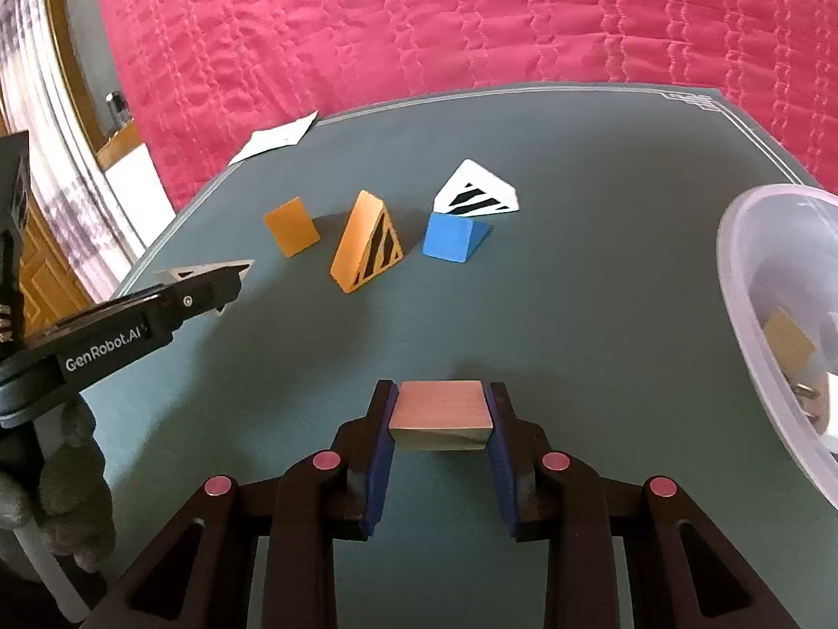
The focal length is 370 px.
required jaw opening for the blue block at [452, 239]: 3 centimeters
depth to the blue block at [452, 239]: 21 centimeters
